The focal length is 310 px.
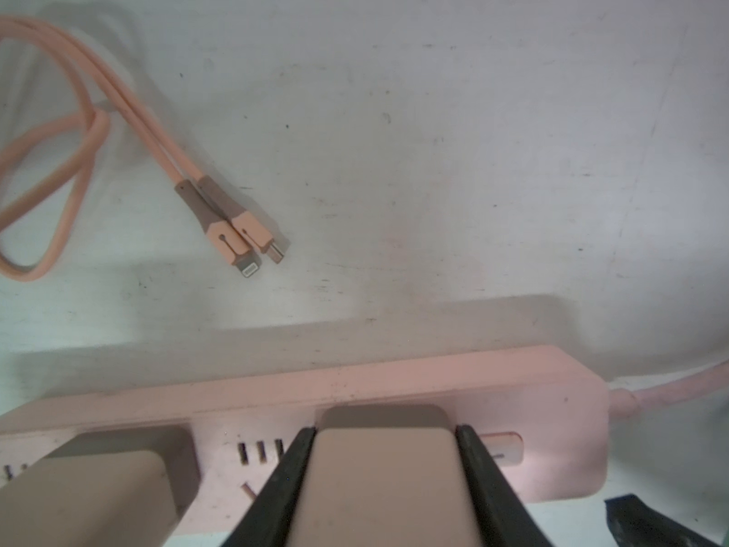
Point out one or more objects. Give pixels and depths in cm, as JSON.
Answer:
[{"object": "pink power strip", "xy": [555, 402], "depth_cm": 9.4}, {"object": "beige plug adapter", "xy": [383, 488], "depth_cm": 7.1}]

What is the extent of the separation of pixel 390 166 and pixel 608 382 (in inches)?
4.07

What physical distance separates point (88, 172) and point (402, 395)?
122mm

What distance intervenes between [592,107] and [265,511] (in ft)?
0.43

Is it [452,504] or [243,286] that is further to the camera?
[243,286]

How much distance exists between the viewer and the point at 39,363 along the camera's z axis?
0.12 m

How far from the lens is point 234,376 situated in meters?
0.12

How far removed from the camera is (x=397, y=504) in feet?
0.22

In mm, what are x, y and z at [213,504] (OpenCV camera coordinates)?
(-52, 76, 112)

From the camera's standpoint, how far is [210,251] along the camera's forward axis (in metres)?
0.11

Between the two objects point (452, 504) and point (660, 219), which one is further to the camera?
point (660, 219)

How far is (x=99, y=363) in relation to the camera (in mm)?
121

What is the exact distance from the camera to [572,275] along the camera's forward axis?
0.10 m

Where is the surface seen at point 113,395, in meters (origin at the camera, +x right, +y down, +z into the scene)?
(-0.091, 0.042, 0.119)

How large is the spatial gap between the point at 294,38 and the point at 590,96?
9.0 centimetres

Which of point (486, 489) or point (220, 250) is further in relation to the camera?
point (220, 250)

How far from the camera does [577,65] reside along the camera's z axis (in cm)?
8.5

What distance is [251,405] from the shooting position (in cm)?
10.4
